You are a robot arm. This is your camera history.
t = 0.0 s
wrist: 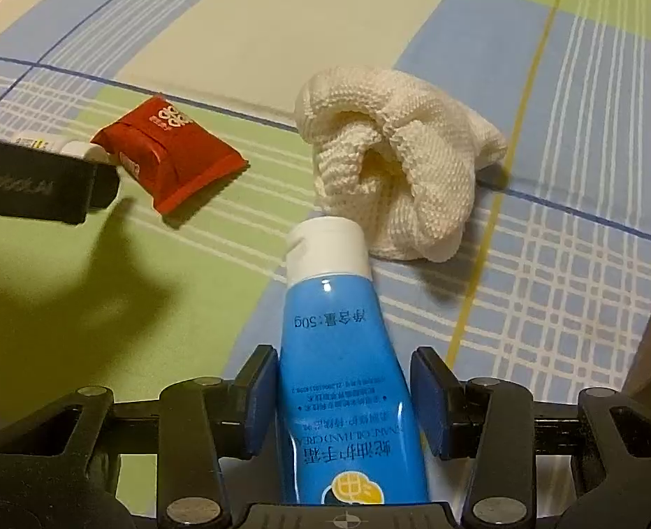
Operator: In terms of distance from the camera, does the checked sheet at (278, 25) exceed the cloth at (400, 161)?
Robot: Yes
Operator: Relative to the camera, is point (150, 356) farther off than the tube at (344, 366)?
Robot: Yes
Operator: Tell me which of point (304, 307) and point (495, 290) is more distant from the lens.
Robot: Point (495, 290)
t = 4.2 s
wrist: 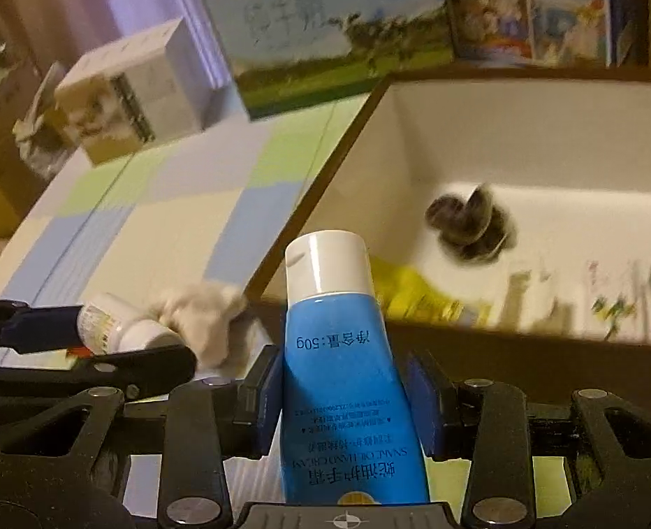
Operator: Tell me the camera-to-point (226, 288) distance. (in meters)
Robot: Approx. 0.415 m
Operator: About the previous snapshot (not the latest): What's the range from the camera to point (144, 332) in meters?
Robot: Approx. 0.183 m
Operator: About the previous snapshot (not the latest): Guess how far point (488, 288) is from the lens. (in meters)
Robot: Approx. 0.188 m
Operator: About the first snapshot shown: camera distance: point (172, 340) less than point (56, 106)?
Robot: Yes
